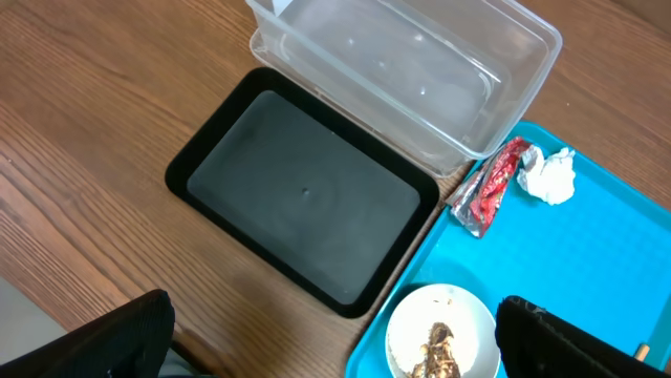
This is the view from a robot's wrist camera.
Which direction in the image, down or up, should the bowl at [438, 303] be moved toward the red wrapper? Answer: up
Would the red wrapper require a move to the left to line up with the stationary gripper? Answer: yes
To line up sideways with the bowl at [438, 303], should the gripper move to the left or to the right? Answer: right
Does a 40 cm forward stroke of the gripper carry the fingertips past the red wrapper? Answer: yes
